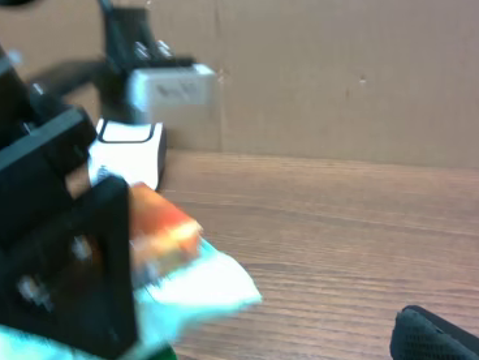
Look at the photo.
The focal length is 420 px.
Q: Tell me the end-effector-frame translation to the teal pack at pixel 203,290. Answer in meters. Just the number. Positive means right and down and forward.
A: (0.005, 0.062, 0.085)
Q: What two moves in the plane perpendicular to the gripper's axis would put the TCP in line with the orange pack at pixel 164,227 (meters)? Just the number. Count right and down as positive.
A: (-0.014, 0.036)
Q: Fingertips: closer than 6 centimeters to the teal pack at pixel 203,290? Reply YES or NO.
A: NO
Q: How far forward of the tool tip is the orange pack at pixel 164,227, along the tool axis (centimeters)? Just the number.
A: 9.8
